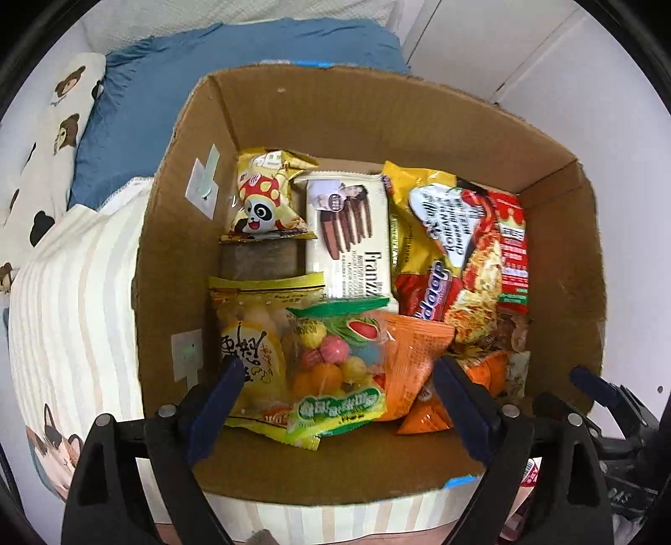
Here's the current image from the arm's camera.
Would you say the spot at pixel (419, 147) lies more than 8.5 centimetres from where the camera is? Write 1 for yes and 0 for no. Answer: 1
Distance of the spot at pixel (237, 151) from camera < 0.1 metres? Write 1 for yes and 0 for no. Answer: 0
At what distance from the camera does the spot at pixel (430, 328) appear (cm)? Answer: 17.3 centimetres
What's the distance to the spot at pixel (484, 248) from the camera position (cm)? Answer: 19.1 centimetres
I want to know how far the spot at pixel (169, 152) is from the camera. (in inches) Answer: 4.2 inches
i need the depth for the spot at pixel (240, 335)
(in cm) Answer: 14.6 centimetres
